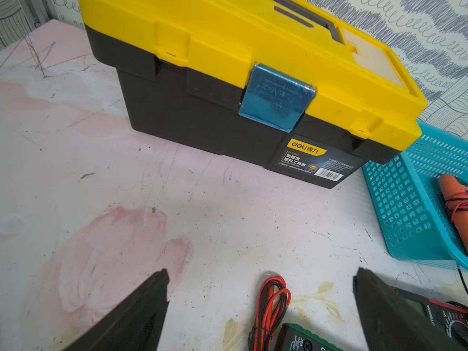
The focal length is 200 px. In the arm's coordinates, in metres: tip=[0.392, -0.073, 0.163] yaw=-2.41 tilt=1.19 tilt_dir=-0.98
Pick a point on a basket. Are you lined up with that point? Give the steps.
Basket: at (421, 235)
Spot straight below the gripper: (216, 315)
Offset right in the picture ≈ 0.247 m
Offset up in the picture ≈ 0.081 m
Picture right, in the arm's axes = (cos(yaw), sin(yaw)) = (cos(-2.41), sin(-2.41)) = (-0.744, -0.668)
Picture up, in the arm's axes = (-sin(yaw), cos(yaw)) = (0.668, -0.744)
Move = offset right * picture right + offset up * picture up = 0.247 * (-0.744, -0.668) + 0.081 * (0.668, -0.744) = (-0.130, -0.225) m
Target = tip + move = (0.392, -0.073) + (-0.130, -0.225) = (0.262, -0.298) m
Distance to move = sqrt((-0.130)^2 + (-0.225)^2) = 0.260 m
Lined up (within 0.02 m)? 0.260 >= 0.02, so no
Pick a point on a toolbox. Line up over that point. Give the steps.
Toolbox: at (259, 82)
Spot straight below the gripper: (216, 315)
Offset right in the picture ≈ -0.006 m (as if seen from straight overhead; perspective puts the point's pixel right of the landing spot)
Offset up in the picture ≈ 0.158 m
Picture right, in the arm's axes = (cos(yaw), sin(yaw)) = (cos(-2.41), sin(-2.41)) = (-0.744, -0.668)
Picture up, in the arm's axes = (-sin(yaw), cos(yaw)) = (0.668, -0.744)
Move = offset right * picture right + offset up * picture up = -0.006 * (-0.744, -0.668) + 0.158 * (0.668, -0.744) = (0.110, -0.114) m
Target = tip + move = (0.392, -0.073) + (0.110, -0.114) = (0.502, -0.187) m
Distance to move = sqrt(0.110^2 + (-0.114)^2) = 0.158 m
Already lined up (within 0.02 m)? 0.158 >= 0.02, so no
